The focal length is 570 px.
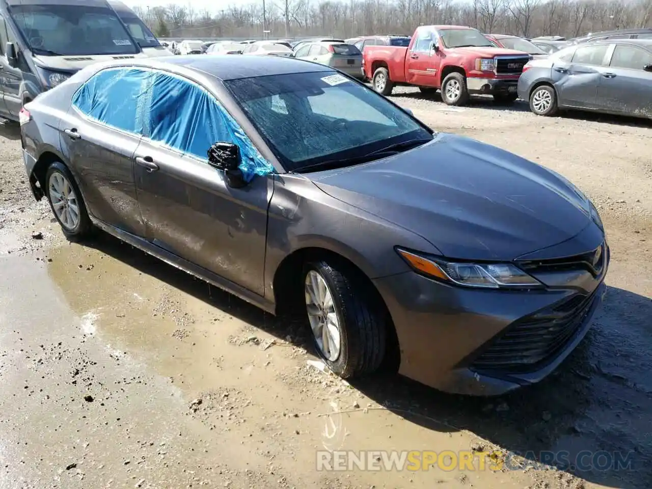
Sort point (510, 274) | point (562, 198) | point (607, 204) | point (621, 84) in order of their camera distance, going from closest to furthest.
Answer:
point (510, 274) → point (562, 198) → point (607, 204) → point (621, 84)

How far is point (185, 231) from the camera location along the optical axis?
382cm

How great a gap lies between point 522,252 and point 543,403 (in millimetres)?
872

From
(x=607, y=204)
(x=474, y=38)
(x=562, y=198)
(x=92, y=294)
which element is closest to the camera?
(x=562, y=198)

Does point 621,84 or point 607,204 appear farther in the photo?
point 621,84

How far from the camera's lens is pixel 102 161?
4379 mm

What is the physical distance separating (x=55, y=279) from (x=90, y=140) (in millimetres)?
1195

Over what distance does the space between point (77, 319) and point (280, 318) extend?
147cm

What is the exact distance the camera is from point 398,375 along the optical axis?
3.25m

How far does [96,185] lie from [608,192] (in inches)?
212

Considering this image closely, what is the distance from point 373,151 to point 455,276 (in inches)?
49.7

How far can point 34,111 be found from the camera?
16.9 feet

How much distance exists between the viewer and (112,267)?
4.88 m

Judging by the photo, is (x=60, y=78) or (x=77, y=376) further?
(x=60, y=78)

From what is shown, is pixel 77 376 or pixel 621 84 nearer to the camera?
pixel 77 376

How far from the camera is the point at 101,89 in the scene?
4.63 meters

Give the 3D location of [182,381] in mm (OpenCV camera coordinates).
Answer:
(-839, 800, 3318)

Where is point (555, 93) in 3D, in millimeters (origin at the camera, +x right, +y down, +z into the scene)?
(4665, -3063, 11500)

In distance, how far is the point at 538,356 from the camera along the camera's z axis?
2770 millimetres

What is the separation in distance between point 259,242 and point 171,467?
1293 millimetres

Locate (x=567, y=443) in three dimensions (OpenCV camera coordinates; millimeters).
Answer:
(1146, 947, 2693)

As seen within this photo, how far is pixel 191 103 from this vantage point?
3814 millimetres

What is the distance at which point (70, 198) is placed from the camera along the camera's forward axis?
504 cm
